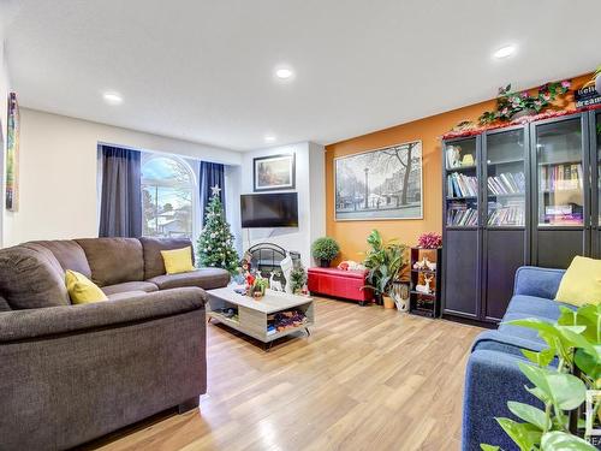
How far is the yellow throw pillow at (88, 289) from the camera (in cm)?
181.4
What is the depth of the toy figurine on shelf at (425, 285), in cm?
349.4
